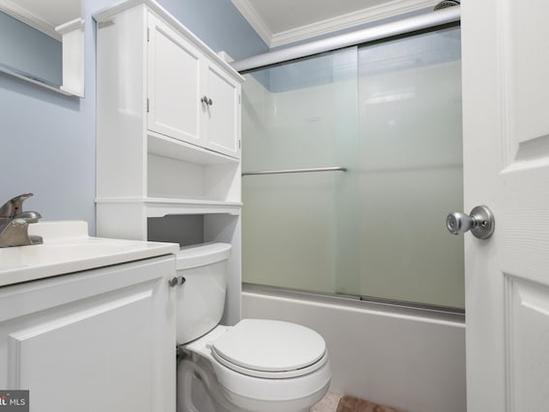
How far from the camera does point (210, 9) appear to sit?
1623 mm

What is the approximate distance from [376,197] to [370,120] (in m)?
0.42

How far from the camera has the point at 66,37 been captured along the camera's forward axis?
94 cm

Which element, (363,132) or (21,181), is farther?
(363,132)

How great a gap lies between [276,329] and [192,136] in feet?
2.81

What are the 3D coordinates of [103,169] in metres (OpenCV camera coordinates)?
(-0.63, -0.14, 1.02)

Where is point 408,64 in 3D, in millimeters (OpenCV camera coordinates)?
(698, -740, 1456)

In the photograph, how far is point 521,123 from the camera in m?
0.42

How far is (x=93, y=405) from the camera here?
22.0 inches

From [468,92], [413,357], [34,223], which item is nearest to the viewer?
[468,92]

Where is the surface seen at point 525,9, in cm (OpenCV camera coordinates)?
(37, -29, 42)

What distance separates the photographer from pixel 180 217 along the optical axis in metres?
1.42

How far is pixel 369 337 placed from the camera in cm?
135

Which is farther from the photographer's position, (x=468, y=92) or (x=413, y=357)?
(x=413, y=357)

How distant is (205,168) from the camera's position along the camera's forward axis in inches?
61.7

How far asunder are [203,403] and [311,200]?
1098mm

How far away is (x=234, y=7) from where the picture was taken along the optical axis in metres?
1.82

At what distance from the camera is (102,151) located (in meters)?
1.03

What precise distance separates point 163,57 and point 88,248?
72 centimetres

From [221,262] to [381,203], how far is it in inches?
35.2

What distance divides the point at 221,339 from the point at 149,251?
51cm

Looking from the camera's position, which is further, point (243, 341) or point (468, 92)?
point (243, 341)

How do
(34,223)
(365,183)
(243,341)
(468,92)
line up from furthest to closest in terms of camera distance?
(365,183)
(243,341)
(34,223)
(468,92)
